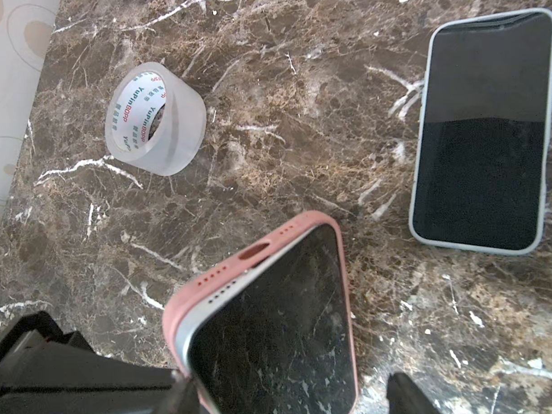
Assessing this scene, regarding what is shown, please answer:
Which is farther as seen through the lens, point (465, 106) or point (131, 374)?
point (465, 106)

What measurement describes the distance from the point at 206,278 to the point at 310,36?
257mm

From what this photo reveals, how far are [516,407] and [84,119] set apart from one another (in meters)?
0.539

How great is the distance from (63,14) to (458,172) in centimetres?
63.5

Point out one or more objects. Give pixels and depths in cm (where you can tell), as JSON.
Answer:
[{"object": "spare phone", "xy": [481, 136], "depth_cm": 19.2}, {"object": "tape roll", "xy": [154, 118]}]

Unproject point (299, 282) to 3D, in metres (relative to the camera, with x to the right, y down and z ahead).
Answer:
(0.009, 0.026, 0.112)

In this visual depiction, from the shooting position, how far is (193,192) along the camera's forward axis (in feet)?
1.044

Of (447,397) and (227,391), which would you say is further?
(447,397)

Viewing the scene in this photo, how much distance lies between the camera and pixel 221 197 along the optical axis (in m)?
0.300

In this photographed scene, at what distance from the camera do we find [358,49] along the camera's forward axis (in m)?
0.259

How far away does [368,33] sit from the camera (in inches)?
10.14

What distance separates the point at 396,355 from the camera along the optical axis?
0.201 m

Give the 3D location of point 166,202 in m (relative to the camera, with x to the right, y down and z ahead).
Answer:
(-0.117, -0.004, 0.335)

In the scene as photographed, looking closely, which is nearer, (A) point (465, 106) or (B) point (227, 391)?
(B) point (227, 391)

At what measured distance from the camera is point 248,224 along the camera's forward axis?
0.915 feet

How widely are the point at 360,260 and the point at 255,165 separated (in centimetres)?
12.8

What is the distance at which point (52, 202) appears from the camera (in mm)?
443

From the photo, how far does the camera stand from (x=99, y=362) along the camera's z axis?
126 millimetres
